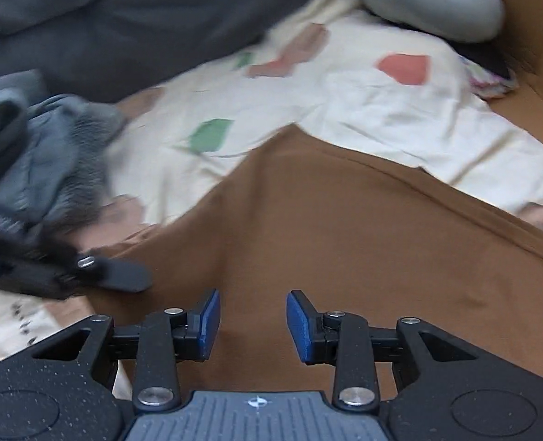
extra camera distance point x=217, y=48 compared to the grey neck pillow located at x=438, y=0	174 millimeters
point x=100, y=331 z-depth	75 millimeters
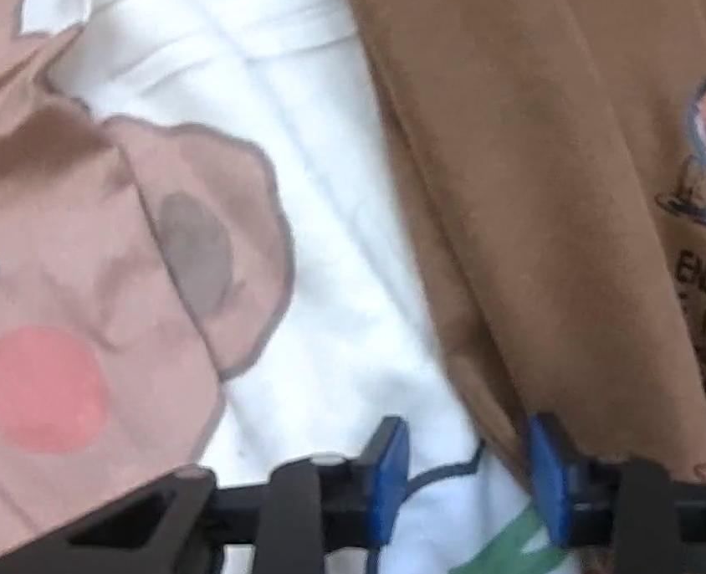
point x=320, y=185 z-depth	160 millimeters
